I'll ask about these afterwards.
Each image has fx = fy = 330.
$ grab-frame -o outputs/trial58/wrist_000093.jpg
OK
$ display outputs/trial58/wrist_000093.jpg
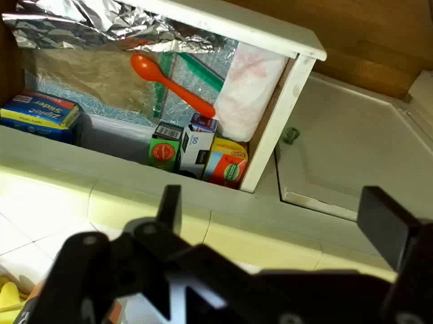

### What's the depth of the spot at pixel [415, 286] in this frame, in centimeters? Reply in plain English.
8.2 cm.

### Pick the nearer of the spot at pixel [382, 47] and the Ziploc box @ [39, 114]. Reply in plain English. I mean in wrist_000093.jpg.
The Ziploc box @ [39, 114] is in front.

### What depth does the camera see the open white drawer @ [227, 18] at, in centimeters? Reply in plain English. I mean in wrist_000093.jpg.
It's roughly 38.6 cm from the lens.

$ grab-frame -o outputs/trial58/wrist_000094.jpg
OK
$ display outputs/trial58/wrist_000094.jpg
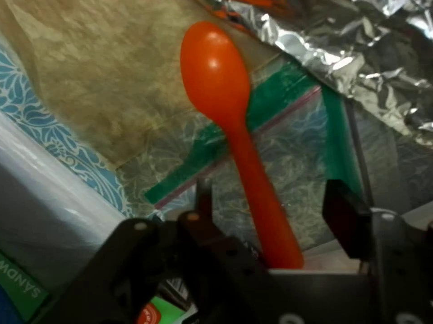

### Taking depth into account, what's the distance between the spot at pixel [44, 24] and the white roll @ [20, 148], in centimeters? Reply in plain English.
~7.7 cm

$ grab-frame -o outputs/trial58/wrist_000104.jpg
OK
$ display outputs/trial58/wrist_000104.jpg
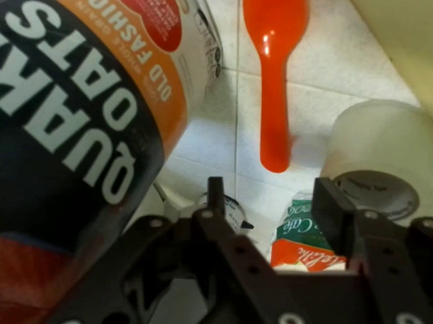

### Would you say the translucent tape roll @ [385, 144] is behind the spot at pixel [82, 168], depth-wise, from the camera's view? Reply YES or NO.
YES

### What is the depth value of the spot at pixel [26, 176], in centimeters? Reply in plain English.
The depth is 10.1 cm.

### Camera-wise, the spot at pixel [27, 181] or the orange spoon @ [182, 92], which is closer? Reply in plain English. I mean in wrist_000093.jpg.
The spot at pixel [27, 181], I think.

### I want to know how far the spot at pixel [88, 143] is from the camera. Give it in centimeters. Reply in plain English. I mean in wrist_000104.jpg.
Somewhere near 11.8 cm.

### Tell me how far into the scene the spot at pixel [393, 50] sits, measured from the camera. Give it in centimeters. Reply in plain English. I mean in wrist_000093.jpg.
About 111.9 cm.

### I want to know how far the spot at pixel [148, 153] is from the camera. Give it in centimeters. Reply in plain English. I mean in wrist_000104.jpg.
Somewhere near 14.8 cm.

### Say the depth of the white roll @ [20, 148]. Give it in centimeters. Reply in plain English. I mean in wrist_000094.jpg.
20.0 cm, roughly.

